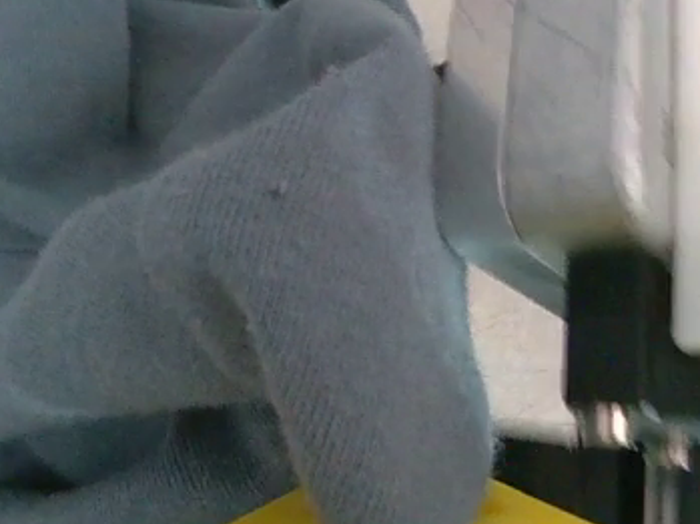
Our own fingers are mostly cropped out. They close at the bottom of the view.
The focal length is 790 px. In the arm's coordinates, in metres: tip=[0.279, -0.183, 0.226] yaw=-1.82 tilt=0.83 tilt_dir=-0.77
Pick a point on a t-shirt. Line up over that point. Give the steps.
T-shirt: pixel (269, 310)
Spot straight below the gripper: (112, 444)
Offset right in the image ≈ -0.025 m, after correcting for the viewing angle (in raw pixels, the point is right of the landing spot)
Offset up in the image ≈ 0.020 m
Image right, in the arm's axes = (cos(yaw), sin(yaw)) = (cos(-1.82), sin(-1.82)) = (-0.247, -0.969)
Image up, in the arm's axes = (-sin(yaw), cos(yaw)) = (0.969, -0.247)
Move = offset right × image right + offset up × image up = -0.025 × (-0.247, -0.969) + 0.020 × (0.969, -0.247) = (0.026, 0.019) m
Target = tip + move = (0.279, -0.183) + (0.026, 0.019) = (0.305, -0.164) m
Distance to move = √(0.026² + 0.019²) = 0.032 m
Lined up already (within 0.02 m)? 0.032 ≥ 0.02, so no
